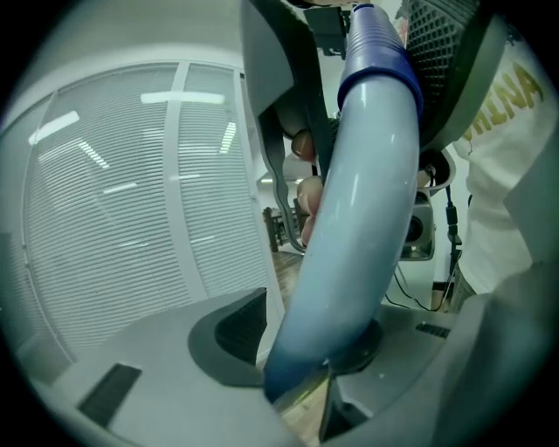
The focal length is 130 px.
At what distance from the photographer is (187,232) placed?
0.589m

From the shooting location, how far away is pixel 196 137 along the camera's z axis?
617mm

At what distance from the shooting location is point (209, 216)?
66.2 centimetres

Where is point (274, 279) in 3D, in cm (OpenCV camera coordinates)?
(-6.3, 39.5, 86.0)

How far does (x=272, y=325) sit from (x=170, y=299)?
0.689m

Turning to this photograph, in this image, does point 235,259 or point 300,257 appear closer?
point 235,259

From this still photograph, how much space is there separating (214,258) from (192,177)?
0.463 m

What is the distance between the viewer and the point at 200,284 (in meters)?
0.603

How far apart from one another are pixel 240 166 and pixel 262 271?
68.9cm

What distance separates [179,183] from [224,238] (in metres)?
0.386

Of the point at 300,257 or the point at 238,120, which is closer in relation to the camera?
the point at 238,120

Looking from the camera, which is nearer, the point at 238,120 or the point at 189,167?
the point at 189,167

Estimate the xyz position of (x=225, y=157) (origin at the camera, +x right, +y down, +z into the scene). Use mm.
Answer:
(-357, -400, 725)

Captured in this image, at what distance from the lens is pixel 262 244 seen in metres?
0.833

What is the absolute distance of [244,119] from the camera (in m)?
0.790

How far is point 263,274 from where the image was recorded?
32.26 inches

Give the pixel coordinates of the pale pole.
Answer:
(358, 228)

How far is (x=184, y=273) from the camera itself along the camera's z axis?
56.3 cm
